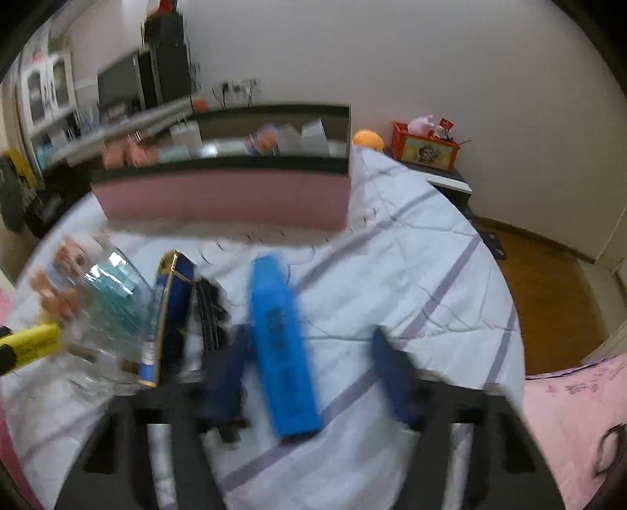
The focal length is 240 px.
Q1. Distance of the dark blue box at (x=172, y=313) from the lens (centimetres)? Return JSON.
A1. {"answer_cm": 11.1}

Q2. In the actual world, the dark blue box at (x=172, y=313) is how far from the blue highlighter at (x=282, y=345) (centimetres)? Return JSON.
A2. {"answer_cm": 6.1}

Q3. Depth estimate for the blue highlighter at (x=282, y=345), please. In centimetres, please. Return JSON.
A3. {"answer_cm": 10.5}

